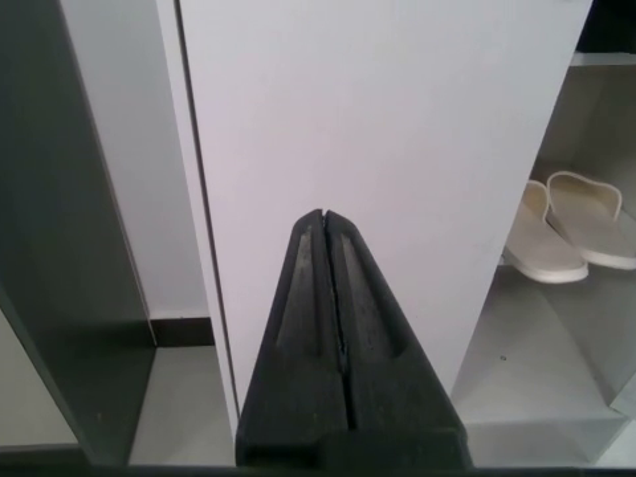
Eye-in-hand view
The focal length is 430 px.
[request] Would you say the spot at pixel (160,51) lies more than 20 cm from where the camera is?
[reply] Yes.
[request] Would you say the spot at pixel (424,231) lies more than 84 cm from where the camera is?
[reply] No.
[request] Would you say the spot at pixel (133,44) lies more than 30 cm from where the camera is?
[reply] Yes.
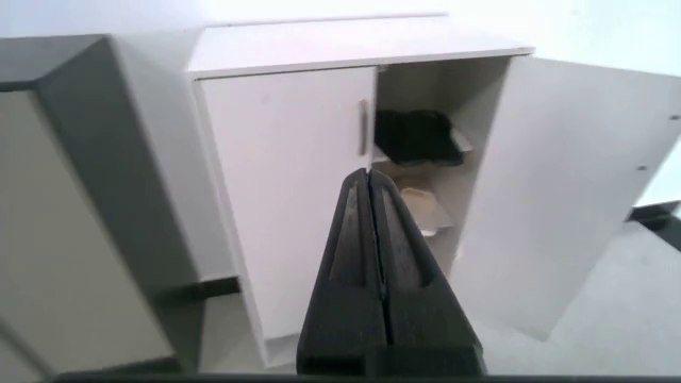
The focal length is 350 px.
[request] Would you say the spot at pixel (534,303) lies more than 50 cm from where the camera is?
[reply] Yes.
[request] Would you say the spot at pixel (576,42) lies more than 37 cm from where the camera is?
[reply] Yes.
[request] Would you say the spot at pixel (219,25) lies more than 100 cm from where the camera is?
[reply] No.
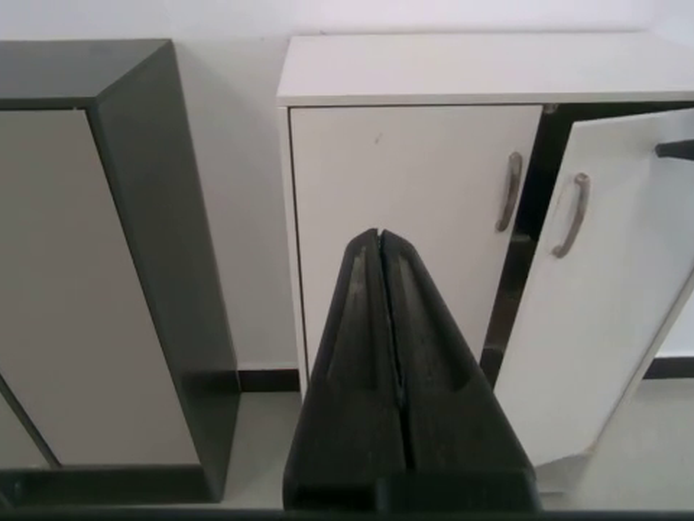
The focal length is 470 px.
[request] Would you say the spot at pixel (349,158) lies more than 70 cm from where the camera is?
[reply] No.
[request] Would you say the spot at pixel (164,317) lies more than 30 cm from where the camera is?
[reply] Yes.
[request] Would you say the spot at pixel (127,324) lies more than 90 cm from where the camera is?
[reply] No.
